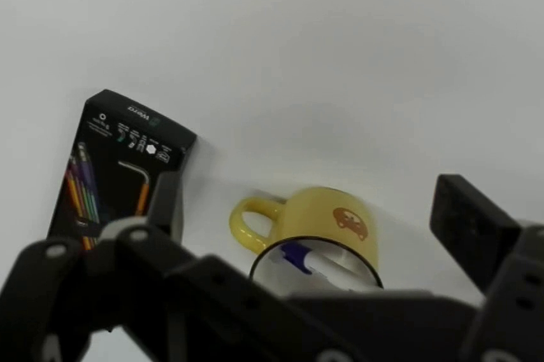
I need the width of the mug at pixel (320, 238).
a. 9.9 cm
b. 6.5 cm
a
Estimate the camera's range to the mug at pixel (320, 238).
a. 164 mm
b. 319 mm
b
